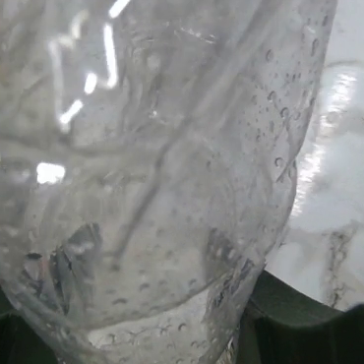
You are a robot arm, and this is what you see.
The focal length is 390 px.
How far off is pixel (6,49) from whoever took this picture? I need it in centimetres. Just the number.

38.3

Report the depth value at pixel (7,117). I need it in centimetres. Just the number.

36.2

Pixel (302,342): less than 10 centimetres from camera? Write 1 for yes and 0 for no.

1

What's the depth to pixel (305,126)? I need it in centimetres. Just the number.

29.8

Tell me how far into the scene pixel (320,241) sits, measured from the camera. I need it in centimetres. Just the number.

27.0

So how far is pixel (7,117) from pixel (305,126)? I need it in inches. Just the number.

10.6

